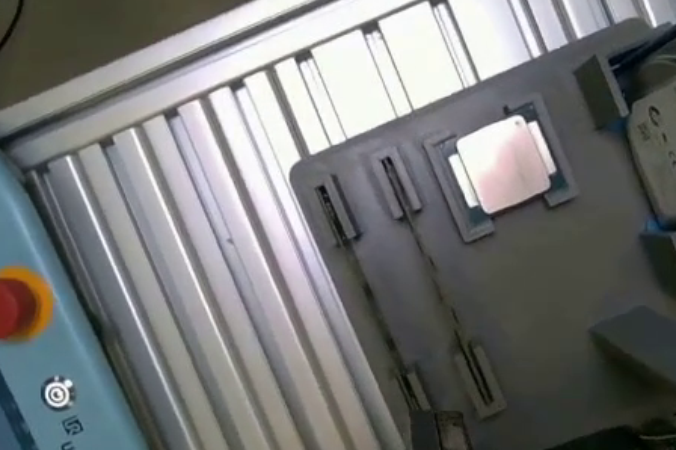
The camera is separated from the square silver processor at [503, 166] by thirty centimetres.
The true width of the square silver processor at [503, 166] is five centimetres.
